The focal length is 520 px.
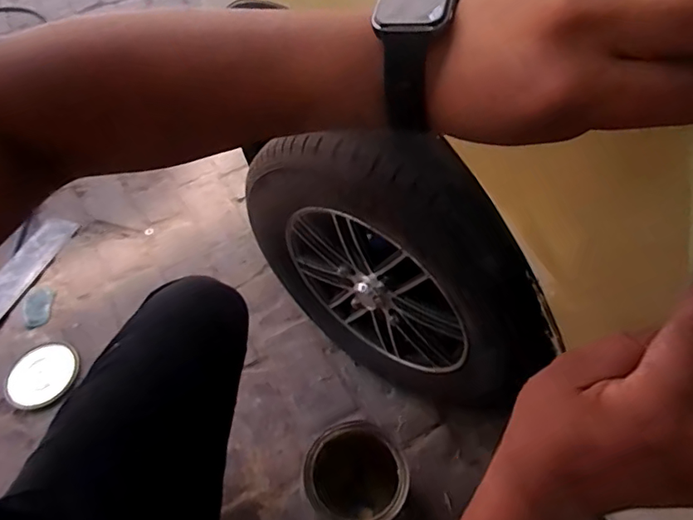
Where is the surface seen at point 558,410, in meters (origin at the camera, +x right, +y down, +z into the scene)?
(0.108, 0.077, 0.272)

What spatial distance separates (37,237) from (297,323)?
70.7 centimetres

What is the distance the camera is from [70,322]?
111.6cm

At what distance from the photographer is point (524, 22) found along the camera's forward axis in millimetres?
209

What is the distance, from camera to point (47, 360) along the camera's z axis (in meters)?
1.05

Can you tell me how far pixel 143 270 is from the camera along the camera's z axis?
3.924 feet

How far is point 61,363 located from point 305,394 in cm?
51.7

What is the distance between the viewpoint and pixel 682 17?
191 mm

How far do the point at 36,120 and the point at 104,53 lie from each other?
56 millimetres

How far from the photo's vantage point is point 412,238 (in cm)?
62.7

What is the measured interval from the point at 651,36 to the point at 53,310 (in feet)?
4.07

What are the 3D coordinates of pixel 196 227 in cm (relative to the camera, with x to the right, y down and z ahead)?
(-37.9, -8.3, 128.3)

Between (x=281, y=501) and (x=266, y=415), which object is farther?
(x=266, y=415)

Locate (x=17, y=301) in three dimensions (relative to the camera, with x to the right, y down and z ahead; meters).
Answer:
(-0.761, 0.095, 1.157)

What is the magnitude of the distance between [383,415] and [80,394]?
22.25 inches

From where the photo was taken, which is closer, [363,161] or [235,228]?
[363,161]

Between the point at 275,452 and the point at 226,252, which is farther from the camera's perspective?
the point at 226,252

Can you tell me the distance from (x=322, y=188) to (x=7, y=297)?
90.4 cm

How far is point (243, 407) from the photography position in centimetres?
100.4

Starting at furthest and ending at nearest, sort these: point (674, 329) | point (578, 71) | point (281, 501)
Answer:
point (281, 501)
point (674, 329)
point (578, 71)

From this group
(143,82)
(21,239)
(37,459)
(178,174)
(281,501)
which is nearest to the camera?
(143,82)

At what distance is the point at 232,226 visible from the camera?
1.28 metres

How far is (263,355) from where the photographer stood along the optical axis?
106.6 cm
